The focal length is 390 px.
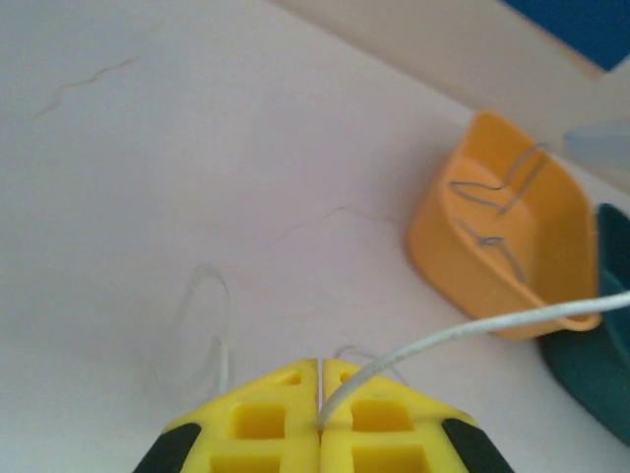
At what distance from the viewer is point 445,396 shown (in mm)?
275

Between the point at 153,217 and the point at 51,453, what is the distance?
0.439ft

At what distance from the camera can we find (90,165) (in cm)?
24.6

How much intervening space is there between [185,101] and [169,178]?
8.5cm

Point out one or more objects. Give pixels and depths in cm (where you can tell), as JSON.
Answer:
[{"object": "orange tray", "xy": [448, 258], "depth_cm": 29.5}, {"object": "whitish cable", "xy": [463, 332]}]

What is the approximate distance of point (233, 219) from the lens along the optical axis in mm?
274

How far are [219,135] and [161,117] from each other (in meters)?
0.044

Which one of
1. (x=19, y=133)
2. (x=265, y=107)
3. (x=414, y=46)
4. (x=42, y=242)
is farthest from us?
(x=414, y=46)

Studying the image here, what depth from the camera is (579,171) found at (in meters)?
0.640

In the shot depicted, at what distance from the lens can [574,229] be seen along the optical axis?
400mm

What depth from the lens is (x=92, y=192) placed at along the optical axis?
9.32 inches

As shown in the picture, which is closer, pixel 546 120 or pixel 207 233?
pixel 207 233

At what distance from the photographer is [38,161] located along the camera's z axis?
232mm

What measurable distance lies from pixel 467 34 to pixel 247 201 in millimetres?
405

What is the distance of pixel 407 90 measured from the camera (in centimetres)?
51.1

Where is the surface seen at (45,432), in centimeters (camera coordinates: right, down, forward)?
(-11.8, 8.6, 16.8)

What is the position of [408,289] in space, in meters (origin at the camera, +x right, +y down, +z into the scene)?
(0.075, 0.043, 0.314)

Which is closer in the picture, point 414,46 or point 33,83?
point 33,83
